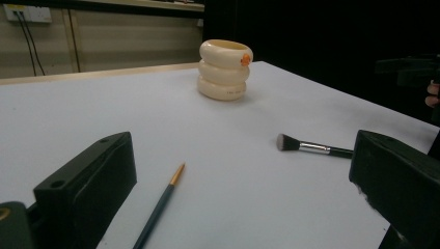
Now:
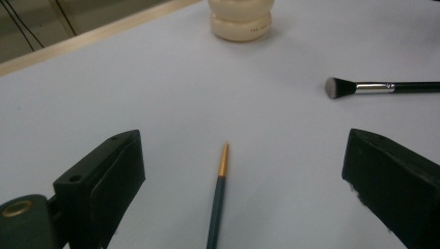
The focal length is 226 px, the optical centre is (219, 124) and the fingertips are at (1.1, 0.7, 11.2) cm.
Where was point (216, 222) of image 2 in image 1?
[154, 220]
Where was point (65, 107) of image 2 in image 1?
[54, 115]
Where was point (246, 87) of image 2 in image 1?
[213, 130]
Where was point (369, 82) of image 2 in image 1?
[311, 143]
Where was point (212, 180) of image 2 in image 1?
[163, 185]
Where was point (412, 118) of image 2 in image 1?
[340, 175]
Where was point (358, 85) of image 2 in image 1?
[301, 143]
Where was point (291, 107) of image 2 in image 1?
[245, 150]
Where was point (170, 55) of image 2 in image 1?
[157, 98]
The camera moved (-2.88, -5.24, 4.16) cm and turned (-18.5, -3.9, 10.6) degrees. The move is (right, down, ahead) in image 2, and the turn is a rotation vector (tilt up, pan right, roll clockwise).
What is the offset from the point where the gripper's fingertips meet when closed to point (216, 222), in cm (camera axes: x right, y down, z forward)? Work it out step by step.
In image 1: (154, 220)
Lens distortion: small
With the camera's turn undone = (154, 220) rotated by (18.5, 3.9, -10.6) degrees = (185, 149)
Disparity in y = 149 - 222 = -73 px
Pixels from centre = 149 - 124 = 25 px
Depth = (focal length * move down - pixels from centre * move ahead) / disparity = (226 * (-5.24) - 25 * 4.16) / (-73) = (-1184.24 - 104) / (-73) = -1288.24 / (-73) = 17.6 cm
Right of the camera = (x - centre x) * depth / focal length = (216 - 219) * 17.6 / 226 = -0.2 cm
Down from the camera = (y - centre y) * depth / focal length = (222 - 124) * 17.6 / 226 = 7.6 cm
Offset = (right, down, depth) - fingertips = (-0.2, 7.6, 17.6) - (1.1, 0.7, 11.2) = (-1.3, 6.9, 6.4) cm
If I closed now, would that point be between the fingertips? no
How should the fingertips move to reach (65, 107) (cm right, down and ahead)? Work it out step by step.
In image 1: (54, 115)
Lens distortion: small
With the camera's turn undone = (54, 115) rotated by (18.5, 3.9, -10.6) degrees = (64, 71)
Disparity in y = 71 - 107 = -36 px
Pixels from centre = 71 - 124 = -53 px
Depth = (focal length * move down - pixels from centre * move ahead) / disparity = (226 * (-5.24) - (-53) * 4.16) / (-36) = (-1184.24 - (-220.48)) / (-36) = -963.76 / (-36) = 26.8 cm
Right of the camera = (x - centre x) * depth / focal length = (65 - 219) * 26.8 / 226 = -18.3 cm
Down from the camera = (y - centre y) * depth / focal length = (107 - 124) * 26.8 / 226 = -2.0 cm
Offset = (right, down, depth) - fingertips = (-18.3, -2.0, 26.8) - (1.1, 0.7, 11.2) = (-19.4, -2.7, 15.6) cm
If I closed now, would that point be between the fingertips? no
